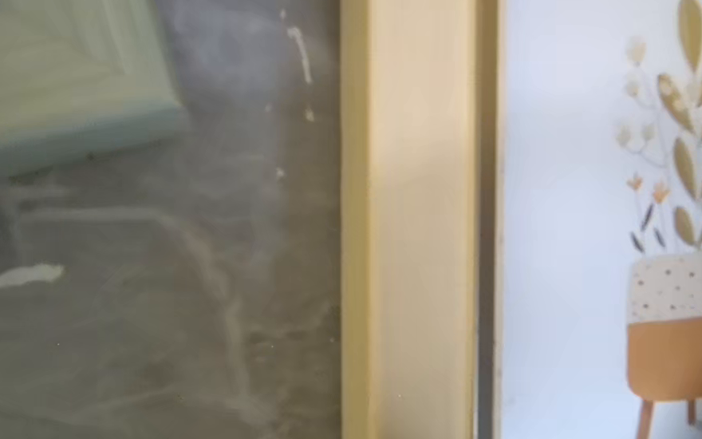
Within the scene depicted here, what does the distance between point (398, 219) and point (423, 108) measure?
0.052 ft

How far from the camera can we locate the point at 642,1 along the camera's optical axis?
9.8 cm

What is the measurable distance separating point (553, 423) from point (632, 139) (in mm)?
53

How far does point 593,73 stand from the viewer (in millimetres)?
97

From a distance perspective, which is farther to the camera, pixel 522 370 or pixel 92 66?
pixel 522 370

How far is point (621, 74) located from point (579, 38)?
0.43 inches

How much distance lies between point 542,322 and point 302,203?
0.048 m

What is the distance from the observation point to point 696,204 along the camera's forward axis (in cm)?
10.2

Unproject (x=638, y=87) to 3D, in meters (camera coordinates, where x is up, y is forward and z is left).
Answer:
(0.024, 0.099, -0.056)

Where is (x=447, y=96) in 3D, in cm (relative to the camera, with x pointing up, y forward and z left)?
(1.7, 8.0, -1.5)

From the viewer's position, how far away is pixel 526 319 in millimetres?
95

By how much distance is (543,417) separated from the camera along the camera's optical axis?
9.7cm

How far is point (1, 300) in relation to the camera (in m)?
0.084

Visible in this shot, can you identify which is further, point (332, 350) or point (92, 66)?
point (332, 350)

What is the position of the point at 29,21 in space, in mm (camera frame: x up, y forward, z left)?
(22, 69, 38)

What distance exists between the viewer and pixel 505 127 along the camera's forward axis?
0.298 ft

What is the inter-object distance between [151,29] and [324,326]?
4.9 centimetres

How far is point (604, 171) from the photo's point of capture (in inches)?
3.85

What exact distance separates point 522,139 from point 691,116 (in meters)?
0.038

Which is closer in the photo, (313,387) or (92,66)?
(92,66)

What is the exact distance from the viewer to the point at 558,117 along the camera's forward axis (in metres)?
0.096
